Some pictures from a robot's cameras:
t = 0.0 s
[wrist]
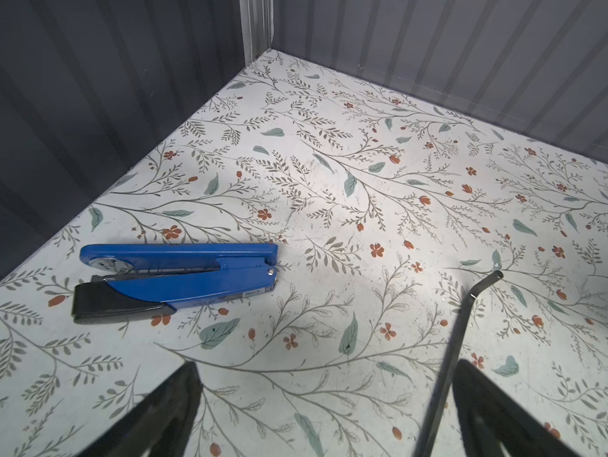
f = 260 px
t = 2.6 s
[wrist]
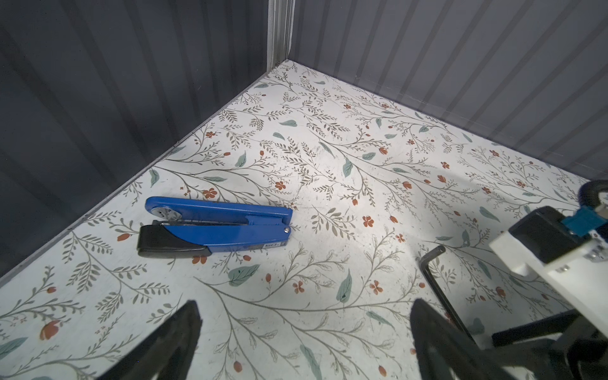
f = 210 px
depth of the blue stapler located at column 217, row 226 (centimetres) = 22
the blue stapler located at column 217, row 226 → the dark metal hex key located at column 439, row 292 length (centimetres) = 26
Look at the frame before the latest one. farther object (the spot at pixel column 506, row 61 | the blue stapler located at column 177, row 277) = spot at pixel column 506, row 61
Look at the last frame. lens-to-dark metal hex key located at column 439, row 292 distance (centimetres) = 24
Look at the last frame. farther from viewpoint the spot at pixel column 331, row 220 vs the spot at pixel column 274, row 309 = spot at pixel column 331, row 220
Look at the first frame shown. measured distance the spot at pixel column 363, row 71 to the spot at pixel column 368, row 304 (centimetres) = 45
